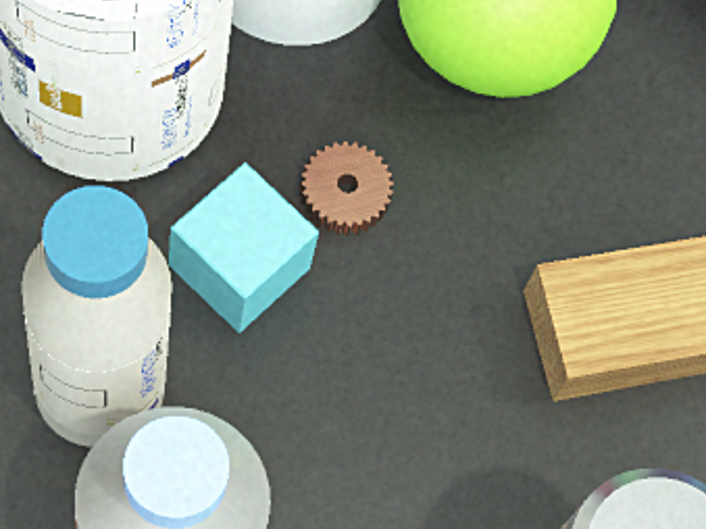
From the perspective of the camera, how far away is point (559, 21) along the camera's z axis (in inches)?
27.17

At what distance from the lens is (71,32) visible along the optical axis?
0.61 m

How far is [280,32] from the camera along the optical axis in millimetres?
738

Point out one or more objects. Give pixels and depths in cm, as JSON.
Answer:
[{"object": "block", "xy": [646, 315], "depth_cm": 69.3}, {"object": "gear", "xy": [353, 173], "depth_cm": 71.9}]

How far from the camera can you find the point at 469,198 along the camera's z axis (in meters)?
0.73

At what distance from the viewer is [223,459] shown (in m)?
0.56
